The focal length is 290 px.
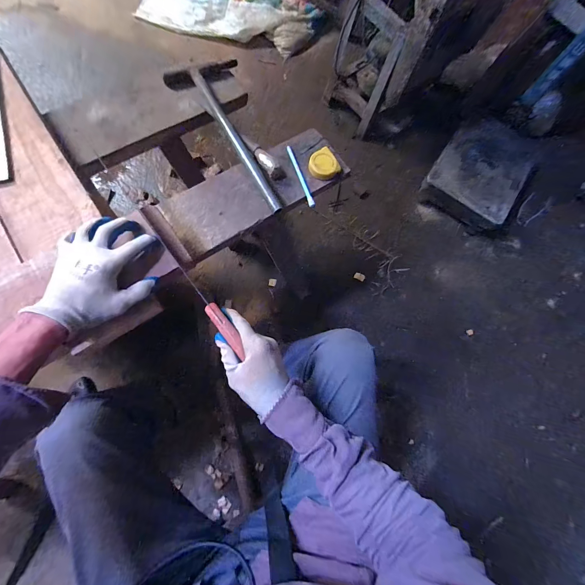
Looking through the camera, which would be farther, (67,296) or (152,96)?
(152,96)

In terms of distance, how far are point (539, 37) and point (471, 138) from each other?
1.200 feet

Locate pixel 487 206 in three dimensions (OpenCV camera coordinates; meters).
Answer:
(0.730, -0.321, 1.076)

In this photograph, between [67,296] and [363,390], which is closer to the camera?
[67,296]

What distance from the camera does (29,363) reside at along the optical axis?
0.311 m

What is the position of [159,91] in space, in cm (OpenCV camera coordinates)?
(-28.0, -42.4, 60.5)

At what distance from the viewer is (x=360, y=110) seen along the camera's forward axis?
3.804ft

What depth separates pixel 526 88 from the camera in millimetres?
1070

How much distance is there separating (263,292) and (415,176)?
74.9 cm

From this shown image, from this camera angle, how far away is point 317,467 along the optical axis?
1.209ft

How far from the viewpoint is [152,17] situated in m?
1.280

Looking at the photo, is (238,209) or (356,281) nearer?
(238,209)

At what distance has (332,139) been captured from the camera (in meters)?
1.280

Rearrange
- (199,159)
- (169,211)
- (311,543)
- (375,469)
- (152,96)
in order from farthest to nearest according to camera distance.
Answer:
1. (199,159)
2. (152,96)
3. (169,211)
4. (311,543)
5. (375,469)

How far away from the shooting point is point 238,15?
1.220 meters

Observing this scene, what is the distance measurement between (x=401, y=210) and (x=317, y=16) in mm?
913

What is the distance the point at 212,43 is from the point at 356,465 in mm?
1641

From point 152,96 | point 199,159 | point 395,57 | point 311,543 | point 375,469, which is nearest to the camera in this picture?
point 375,469

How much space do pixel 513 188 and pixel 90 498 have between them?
146.2 cm

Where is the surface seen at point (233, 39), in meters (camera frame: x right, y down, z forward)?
(-0.257, -1.099, 1.249)

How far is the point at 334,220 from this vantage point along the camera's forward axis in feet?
3.507

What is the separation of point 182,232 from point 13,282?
0.248 meters

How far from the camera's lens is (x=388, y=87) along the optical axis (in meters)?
0.994
